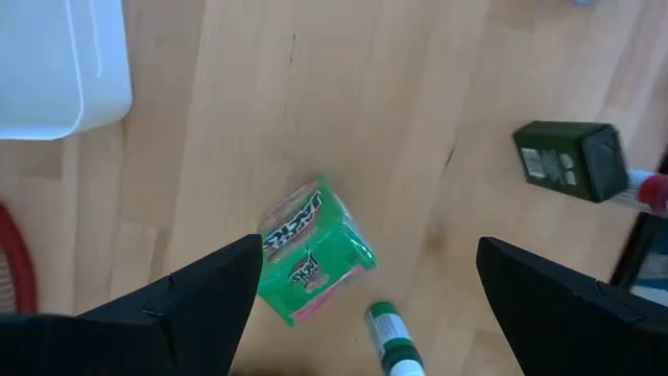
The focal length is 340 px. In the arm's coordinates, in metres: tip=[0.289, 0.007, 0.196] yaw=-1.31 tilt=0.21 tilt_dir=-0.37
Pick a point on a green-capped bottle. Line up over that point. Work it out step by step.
Green-capped bottle: at (391, 336)
Going straight down, the gripper lands at: (321, 171)
Gap right in the image ≈ 0.057 m
Gap up in the image ≈ -0.143 m
Image right, in the arm's axes = (cos(yaw), sin(yaw)) = (cos(-1.31), sin(-1.31)) = (0.258, -0.966)
Image up, in the arm's axes = (-sin(yaw), cos(yaw)) = (0.966, 0.258)
Move = gap right × image right + gap up × image up = 0.057 × (0.258, -0.966) + (-0.143) × (0.966, 0.258) = (-0.123, -0.092) m
Goal = tip + move = (0.289, 0.007) + (-0.123, -0.092) = (0.166, -0.085) m
Distance to move = √((-0.123)² + (-0.092)²) = 0.154 m
Lined up before moving (within 0.02 m)? 0.154 ≥ 0.02, so no
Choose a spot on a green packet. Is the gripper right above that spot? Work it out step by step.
Green packet: at (311, 251)
Going straight down, the gripper lands at: (321, 171)
Gap right in the image ≈ -0.015 m
Gap up in the image ≈ -0.030 m
Image right, in the arm's axes = (cos(yaw), sin(yaw)) = (cos(-1.31), sin(-1.31)) = (0.258, -0.966)
Image up, in the arm's axes = (-sin(yaw), cos(yaw)) = (0.966, 0.258)
Move = gap right × image right + gap up × image up = -0.015 × (0.258, -0.966) + (-0.030) × (0.966, 0.258) = (-0.033, 0.007) m
Goal = tip + move = (0.289, 0.007) + (-0.033, 0.007) = (0.256, 0.014) m
Distance to move = √((-0.033)² + 0.007²) = 0.034 m
Lined up (within 0.02 m)? 0.034 ≥ 0.02, so no
